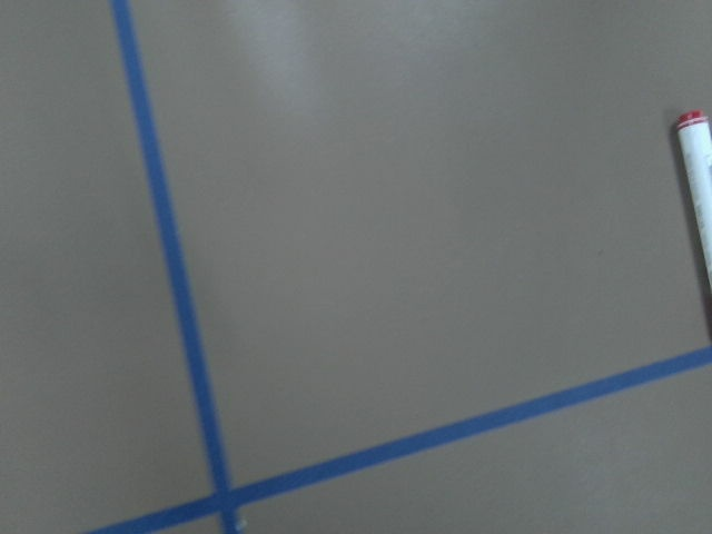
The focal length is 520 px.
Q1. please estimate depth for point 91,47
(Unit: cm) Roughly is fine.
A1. 30 centimetres

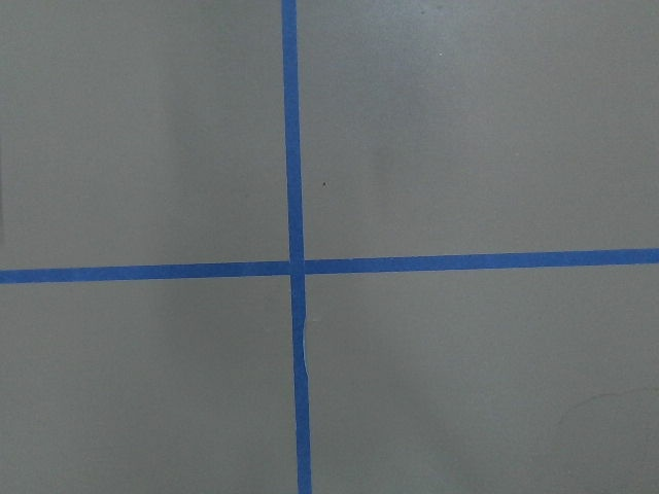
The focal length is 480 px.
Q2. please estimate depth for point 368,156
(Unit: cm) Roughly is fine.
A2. 33 centimetres

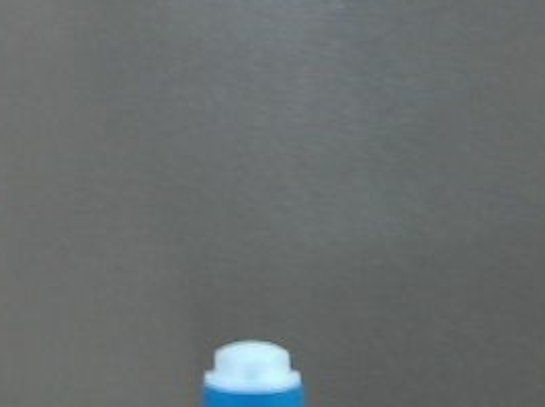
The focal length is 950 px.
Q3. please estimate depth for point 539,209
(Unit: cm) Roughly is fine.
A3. 31 centimetres

